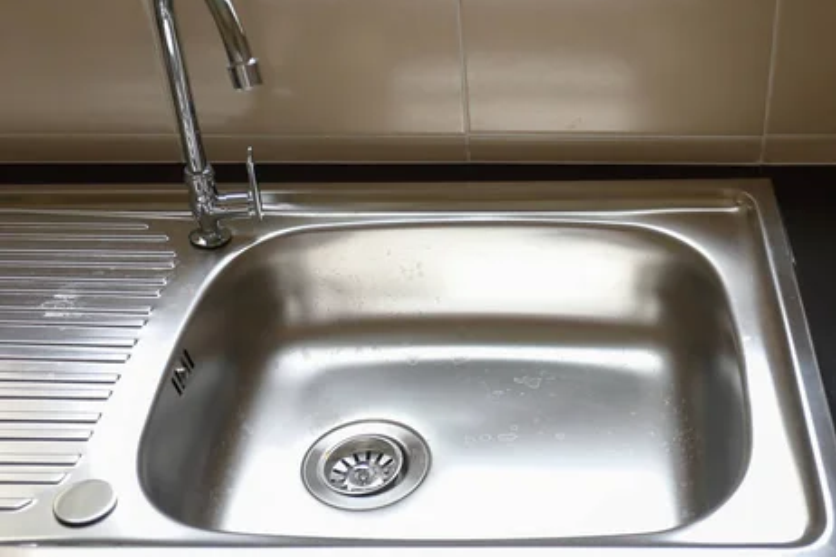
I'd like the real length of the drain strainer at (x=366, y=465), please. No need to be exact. 0.1 metres.
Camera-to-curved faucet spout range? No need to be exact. 1.5 metres.
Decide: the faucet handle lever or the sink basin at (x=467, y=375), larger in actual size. The sink basin.
